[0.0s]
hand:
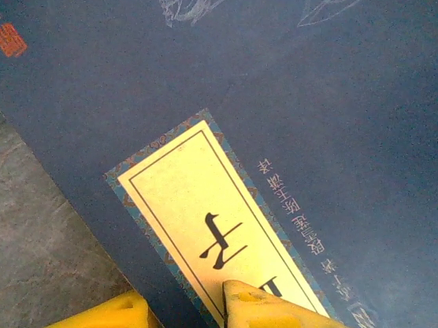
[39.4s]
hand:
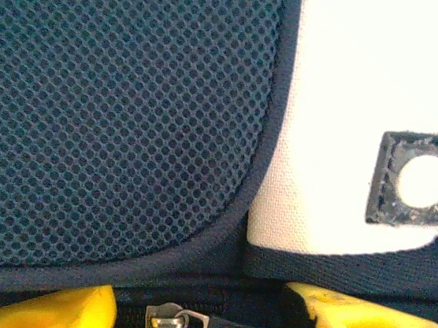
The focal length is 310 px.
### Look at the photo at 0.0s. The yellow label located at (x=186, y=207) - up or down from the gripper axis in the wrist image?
up

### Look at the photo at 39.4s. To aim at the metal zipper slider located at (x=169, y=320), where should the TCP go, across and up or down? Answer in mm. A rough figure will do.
7 mm to the left, 2 mm down

